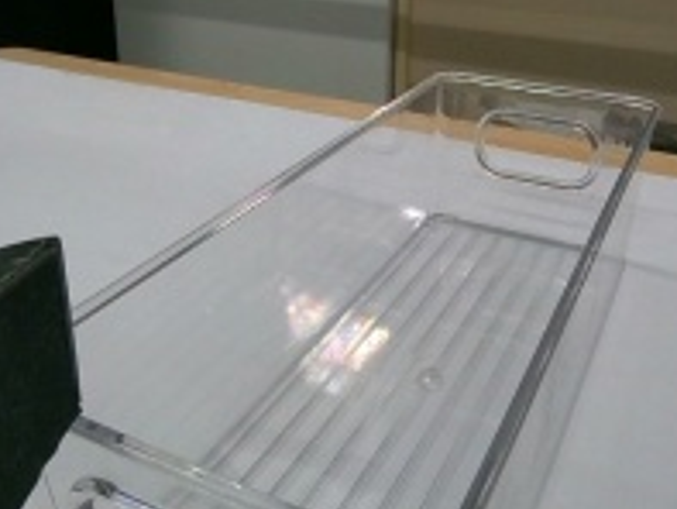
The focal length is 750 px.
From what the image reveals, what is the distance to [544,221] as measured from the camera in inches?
13.06

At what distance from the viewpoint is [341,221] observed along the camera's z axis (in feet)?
0.912

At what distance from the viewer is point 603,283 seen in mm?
234

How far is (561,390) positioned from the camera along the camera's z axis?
189 millimetres

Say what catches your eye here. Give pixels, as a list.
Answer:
- clear tray (386, 321)

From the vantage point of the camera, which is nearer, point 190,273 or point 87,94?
point 190,273

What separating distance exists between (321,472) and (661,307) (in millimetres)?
162

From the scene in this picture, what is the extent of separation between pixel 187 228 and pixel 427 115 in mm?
126

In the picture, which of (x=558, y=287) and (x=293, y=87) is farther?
(x=293, y=87)

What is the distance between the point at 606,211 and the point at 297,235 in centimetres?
9.8

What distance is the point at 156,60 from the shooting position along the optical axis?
186.6cm

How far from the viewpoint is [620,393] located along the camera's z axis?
0.830 feet

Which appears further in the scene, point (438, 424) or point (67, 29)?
point (67, 29)

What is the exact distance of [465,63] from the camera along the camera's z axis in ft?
5.044

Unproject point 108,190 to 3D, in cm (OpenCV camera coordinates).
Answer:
(-12.2, -3.4, 40.0)

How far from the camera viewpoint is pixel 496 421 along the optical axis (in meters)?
0.241

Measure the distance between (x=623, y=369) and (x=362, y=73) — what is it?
1425 millimetres

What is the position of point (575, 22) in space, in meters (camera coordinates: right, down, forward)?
(0.454, -0.444, 1.394)
